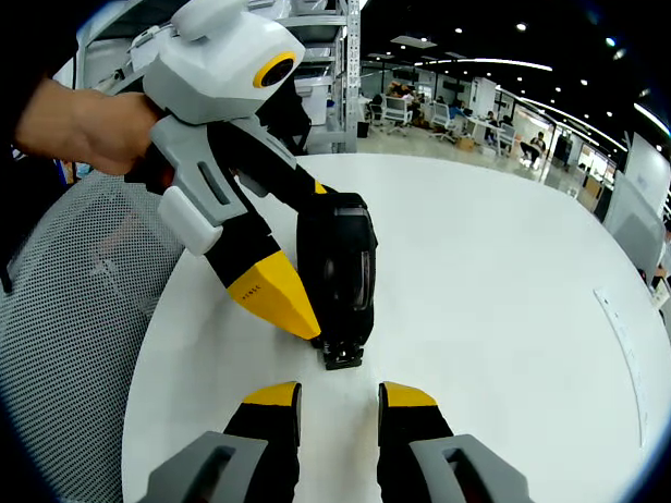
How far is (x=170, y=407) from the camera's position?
4.08 inches

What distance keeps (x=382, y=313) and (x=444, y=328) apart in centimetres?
5.3

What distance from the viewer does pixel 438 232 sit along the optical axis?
0.26 m

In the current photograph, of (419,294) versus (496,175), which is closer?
(419,294)

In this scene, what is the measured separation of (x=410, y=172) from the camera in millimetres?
415

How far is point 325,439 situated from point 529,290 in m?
0.25

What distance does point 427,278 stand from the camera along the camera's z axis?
0.20 metres

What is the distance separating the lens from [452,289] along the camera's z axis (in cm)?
19.1

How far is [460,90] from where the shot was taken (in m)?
3.85

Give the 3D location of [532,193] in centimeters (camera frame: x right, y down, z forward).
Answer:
(51.6, -16.8, 43.1)

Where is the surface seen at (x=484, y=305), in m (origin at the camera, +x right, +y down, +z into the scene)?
(0.137, 0.047, 0.176)

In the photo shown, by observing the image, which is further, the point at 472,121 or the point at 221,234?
the point at 472,121

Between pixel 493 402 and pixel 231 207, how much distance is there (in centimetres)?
20.4

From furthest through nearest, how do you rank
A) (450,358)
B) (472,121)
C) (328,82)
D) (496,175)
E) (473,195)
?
(472,121) > (328,82) > (496,175) > (473,195) > (450,358)

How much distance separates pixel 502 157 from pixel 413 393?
4.99 meters

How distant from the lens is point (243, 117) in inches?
5.08

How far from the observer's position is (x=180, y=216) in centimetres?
7.3

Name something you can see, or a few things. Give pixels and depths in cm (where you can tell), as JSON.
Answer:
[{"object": "mesh chair", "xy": [55, 319]}, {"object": "tape measure", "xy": [339, 259], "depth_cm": 12.1}]
